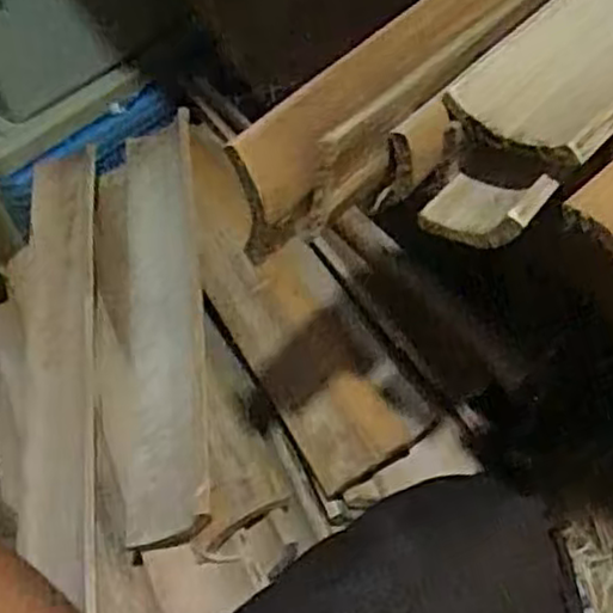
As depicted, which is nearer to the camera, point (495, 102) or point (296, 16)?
point (495, 102)

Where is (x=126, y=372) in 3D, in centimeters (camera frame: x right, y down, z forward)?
(-13.7, 4.9, 70.2)

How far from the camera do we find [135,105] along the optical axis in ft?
2.812

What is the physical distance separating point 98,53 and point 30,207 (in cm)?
15.8

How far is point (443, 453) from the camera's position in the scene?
0.641 m

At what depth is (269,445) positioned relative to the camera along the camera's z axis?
2.081ft

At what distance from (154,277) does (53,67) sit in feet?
0.762

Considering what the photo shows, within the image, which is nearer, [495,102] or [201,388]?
[495,102]

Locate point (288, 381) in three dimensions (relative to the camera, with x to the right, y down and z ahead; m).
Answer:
(-0.010, 0.056, 0.655)

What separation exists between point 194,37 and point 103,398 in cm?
35.5

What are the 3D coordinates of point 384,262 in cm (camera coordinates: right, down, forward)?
(6.5, -3.6, 68.7)

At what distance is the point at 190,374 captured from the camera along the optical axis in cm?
68.2

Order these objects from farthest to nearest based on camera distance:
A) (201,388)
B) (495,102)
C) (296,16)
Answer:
(296,16) → (201,388) → (495,102)

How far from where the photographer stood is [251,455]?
0.630 m

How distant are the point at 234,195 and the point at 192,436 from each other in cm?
23.9

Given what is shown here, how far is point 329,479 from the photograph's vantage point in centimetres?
60.5

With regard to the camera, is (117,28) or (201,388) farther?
(117,28)

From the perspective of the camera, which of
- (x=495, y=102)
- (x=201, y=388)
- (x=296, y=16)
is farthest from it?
(x=296, y=16)

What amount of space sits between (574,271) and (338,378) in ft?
0.648

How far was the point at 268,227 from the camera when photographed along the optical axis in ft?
1.170

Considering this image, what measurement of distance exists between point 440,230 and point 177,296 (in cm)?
39.7

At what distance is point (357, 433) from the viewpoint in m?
0.606

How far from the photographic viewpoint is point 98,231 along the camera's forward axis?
831 mm
